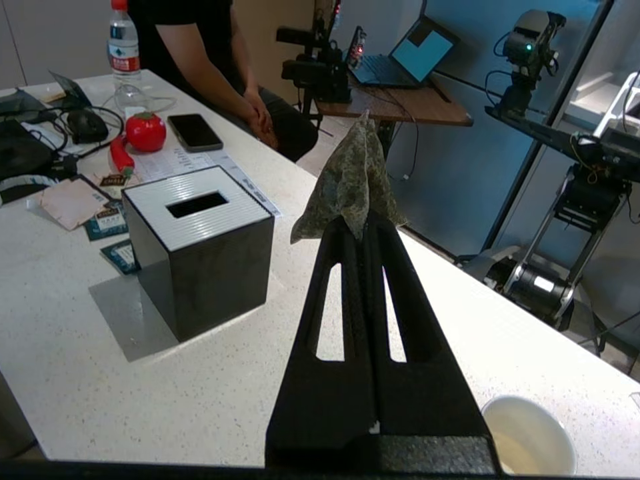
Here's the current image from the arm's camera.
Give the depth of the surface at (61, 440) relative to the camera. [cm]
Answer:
Around 44.2 cm
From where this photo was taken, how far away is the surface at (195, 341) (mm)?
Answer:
Around 556 mm
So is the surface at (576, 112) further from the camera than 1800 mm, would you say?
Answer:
No
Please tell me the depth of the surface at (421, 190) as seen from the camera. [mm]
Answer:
Around 1848 mm
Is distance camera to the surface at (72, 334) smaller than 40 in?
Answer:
Yes
